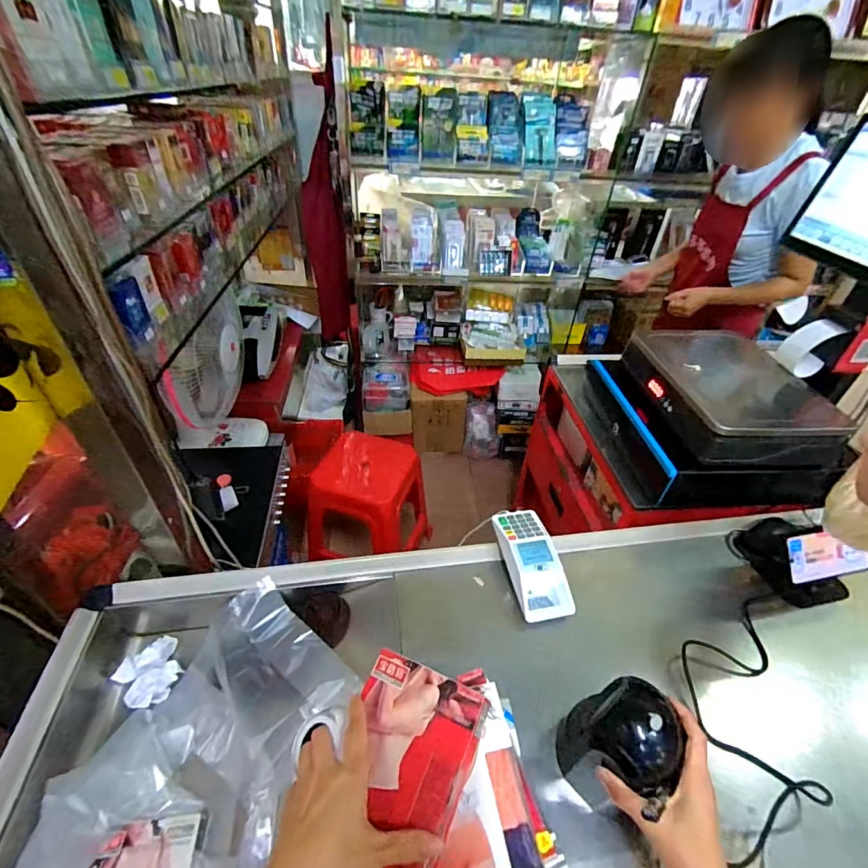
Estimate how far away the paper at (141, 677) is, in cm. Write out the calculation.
Edges: (109, 679), (178, 640)
True size ~ 11.6 cm
Size in pixels = sqrt((178 - 109)**2 + (679 - 640)**2) = 79 px
Focal length ~ 430 px
Distance from the camera = focal length * true size / size in pixels = 430 * 11.6 / 79 = 63.1 cm
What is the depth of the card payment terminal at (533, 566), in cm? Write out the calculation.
Edges: (514, 511), (553, 620)
True size ~ 19.0 cm
Size in pixels = sqrt((553 - 514)**2 + (620 - 511)**2) = 116 px
Distance from the camera = focal length * true size / size in pixels = 430 * 19.0 / 116 = 70.4 cm
